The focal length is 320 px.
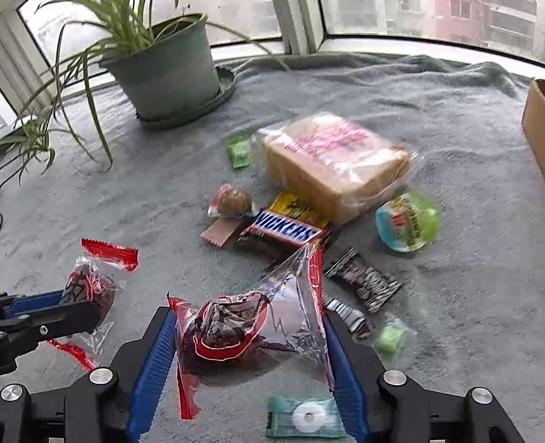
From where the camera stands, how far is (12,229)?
0.331 meters

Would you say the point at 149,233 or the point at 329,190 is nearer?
the point at 329,190

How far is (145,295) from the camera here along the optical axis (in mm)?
224

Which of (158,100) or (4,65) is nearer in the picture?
(158,100)

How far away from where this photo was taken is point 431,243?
0.666 ft

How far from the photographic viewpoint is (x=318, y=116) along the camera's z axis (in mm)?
271

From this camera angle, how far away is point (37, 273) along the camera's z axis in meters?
0.266

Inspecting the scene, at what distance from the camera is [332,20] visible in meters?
0.396

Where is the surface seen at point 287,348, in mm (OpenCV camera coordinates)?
(5, 38, 88)

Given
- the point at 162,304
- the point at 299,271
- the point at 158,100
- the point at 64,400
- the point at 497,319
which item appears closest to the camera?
the point at 64,400

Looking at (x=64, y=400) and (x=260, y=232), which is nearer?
(x=64, y=400)

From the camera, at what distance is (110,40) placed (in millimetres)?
296

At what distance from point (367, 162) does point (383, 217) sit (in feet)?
0.126

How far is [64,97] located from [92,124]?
1.001 ft

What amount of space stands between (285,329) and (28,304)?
18.2 centimetres

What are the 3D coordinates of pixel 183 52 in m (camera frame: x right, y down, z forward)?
(-0.097, -0.193, 0.311)

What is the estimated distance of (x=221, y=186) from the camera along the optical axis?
0.282 metres

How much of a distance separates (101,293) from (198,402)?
91 mm

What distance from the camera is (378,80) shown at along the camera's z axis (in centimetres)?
35.2

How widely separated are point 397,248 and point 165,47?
30.1cm

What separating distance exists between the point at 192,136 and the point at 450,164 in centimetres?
27.5

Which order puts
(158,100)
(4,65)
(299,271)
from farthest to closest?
1. (4,65)
2. (158,100)
3. (299,271)

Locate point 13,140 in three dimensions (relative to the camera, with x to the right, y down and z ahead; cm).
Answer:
(-40.1, -13.5, 35.8)
